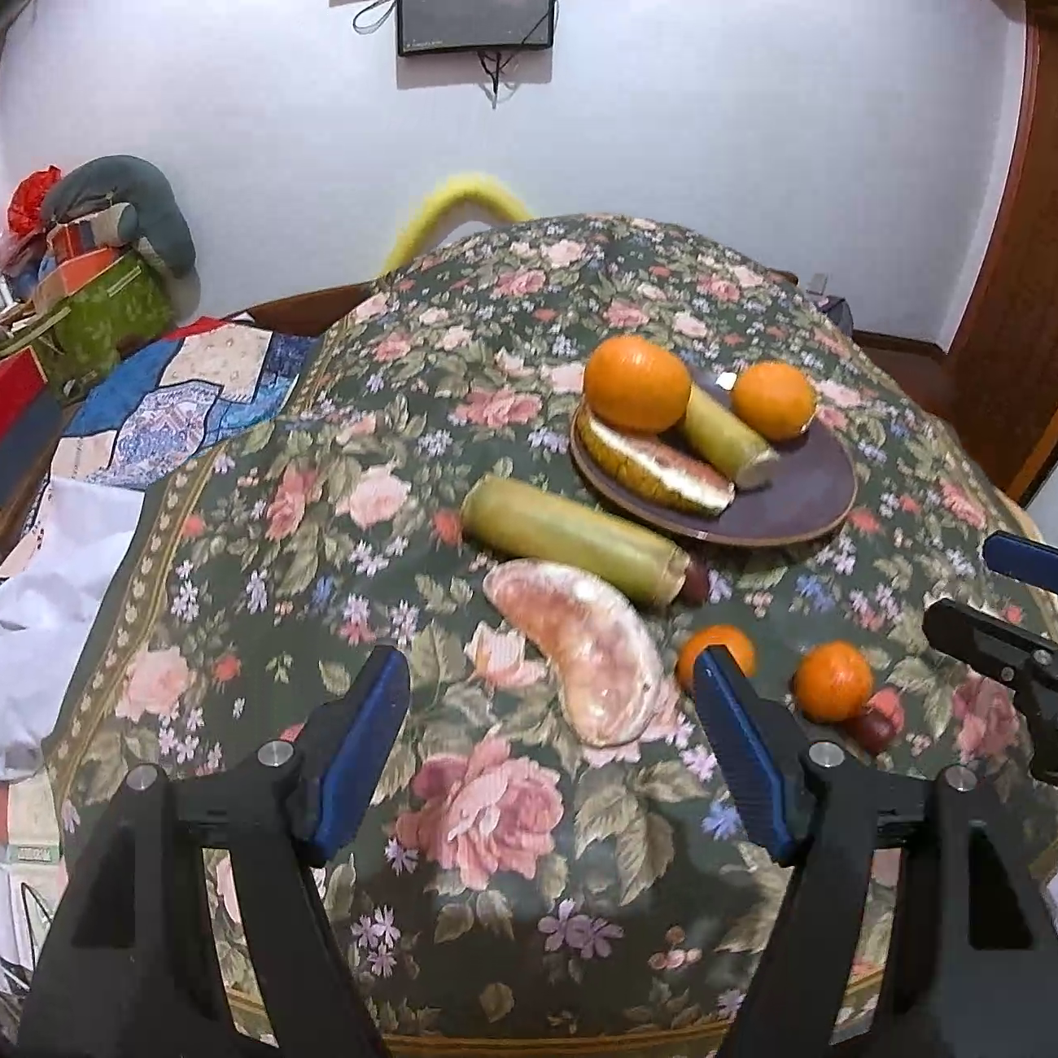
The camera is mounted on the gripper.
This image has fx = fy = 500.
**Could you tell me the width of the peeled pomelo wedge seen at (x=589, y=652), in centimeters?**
4.3 cm

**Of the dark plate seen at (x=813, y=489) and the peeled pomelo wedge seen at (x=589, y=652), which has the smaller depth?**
the peeled pomelo wedge

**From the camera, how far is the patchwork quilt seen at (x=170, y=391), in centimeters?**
64.7 cm

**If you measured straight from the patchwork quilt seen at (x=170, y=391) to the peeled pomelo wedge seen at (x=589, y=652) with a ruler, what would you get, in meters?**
0.846 m

